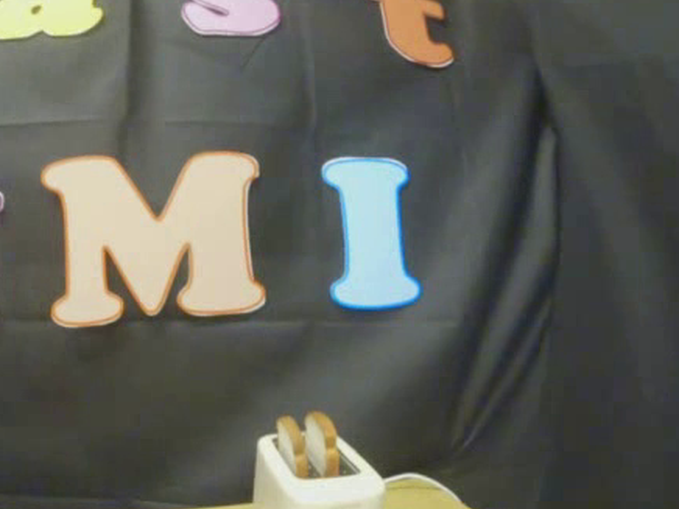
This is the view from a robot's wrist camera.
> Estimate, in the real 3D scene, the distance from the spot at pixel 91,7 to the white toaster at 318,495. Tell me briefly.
Approximately 38.6 in.
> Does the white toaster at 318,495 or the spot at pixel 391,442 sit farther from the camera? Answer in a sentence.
The spot at pixel 391,442 is farther.
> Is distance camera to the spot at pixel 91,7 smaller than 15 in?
no
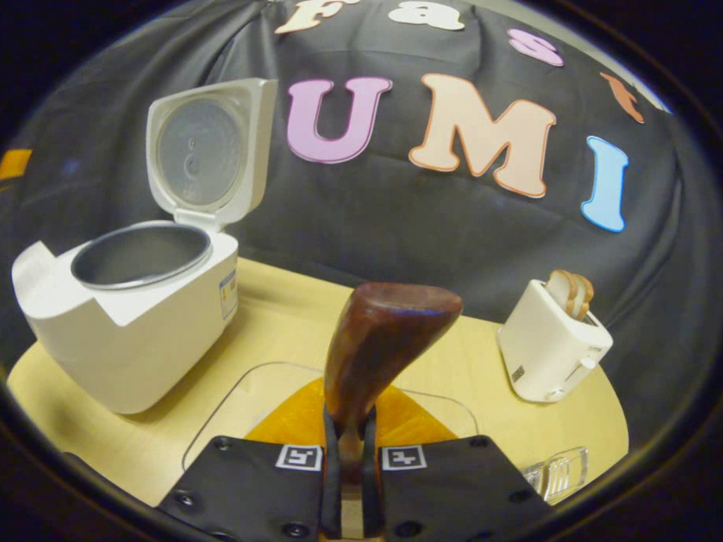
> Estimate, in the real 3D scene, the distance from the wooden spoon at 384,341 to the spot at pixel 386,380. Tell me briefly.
Approximately 0.8 in.
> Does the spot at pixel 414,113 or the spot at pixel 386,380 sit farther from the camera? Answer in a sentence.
The spot at pixel 414,113 is farther.
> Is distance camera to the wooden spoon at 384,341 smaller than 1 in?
no
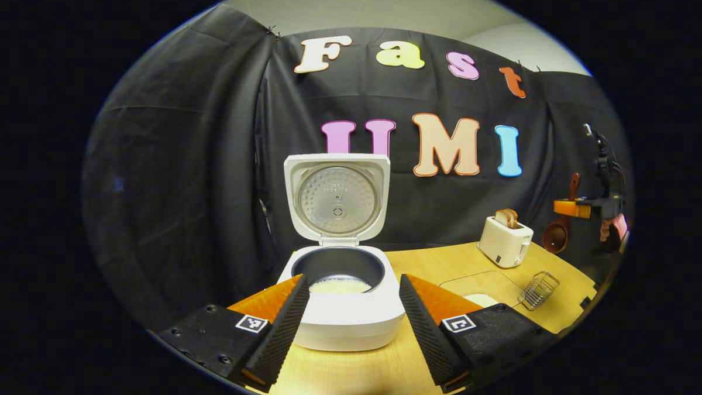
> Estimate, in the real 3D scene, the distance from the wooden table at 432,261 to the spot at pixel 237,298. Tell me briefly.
Approximately 33.4 in.
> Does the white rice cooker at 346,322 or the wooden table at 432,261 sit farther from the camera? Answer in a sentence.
The wooden table is farther.
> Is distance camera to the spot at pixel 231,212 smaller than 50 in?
yes
